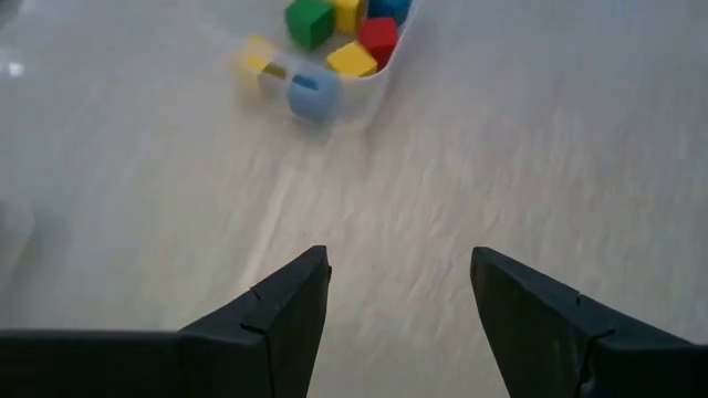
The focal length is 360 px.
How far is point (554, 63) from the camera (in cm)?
33.6
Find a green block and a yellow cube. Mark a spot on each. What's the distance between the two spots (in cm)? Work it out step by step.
Green block: pixel (313, 37), depth ≈ 30.3 cm
Yellow cube: pixel (350, 61), depth ≈ 27.6 cm
Difference across the image ≈ 4.5 cm
Depth difference = 30.3 - 27.6 = 2.7 cm
Straight-line distance = √(difference across the image² + depth difference²) = √(4.5² + 2.7²) = 5.2 cm
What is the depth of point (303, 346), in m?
0.081
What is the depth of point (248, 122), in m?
0.293
